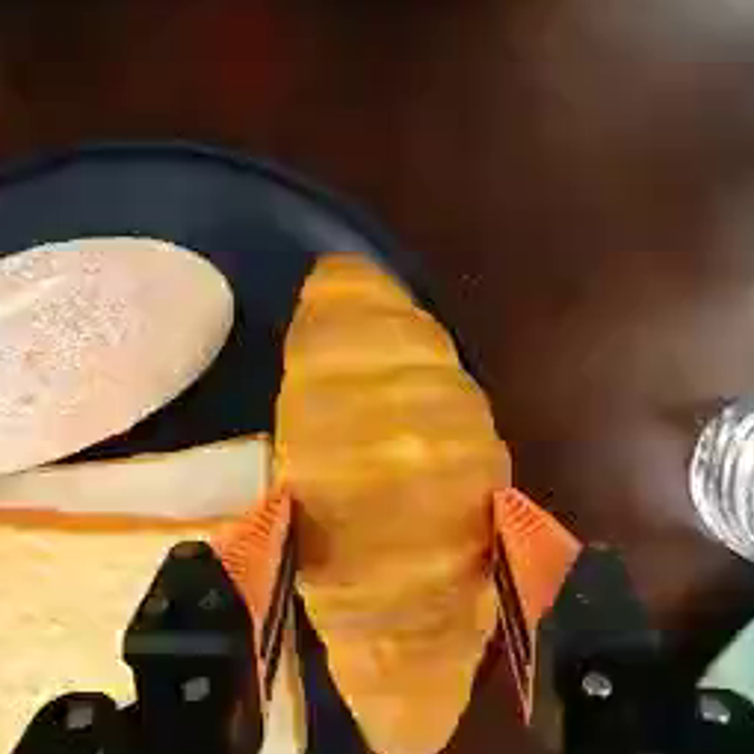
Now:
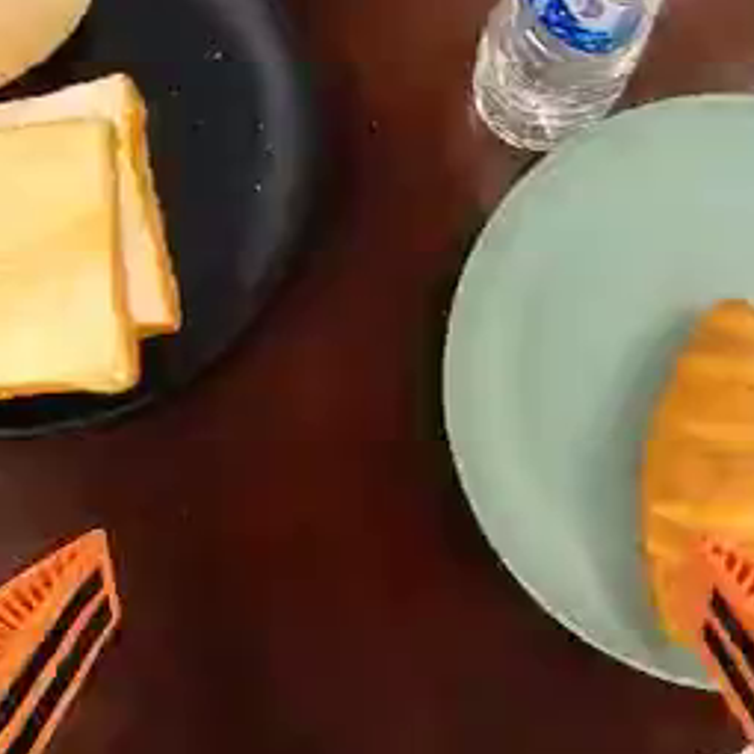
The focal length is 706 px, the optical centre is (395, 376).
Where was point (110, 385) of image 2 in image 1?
out of view
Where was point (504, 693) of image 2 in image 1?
out of view
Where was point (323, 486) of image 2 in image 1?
out of view
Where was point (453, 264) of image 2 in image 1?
hidden
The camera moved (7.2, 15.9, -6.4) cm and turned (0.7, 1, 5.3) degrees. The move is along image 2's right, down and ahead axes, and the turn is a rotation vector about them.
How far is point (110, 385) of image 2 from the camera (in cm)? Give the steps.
Same point in image 1: out of view, so can't triangulate
Estimated depth ≈ 27.8 cm
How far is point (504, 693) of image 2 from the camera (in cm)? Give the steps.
Same point in image 1: out of view, so can't triangulate
Estimated depth ≈ 30.3 cm
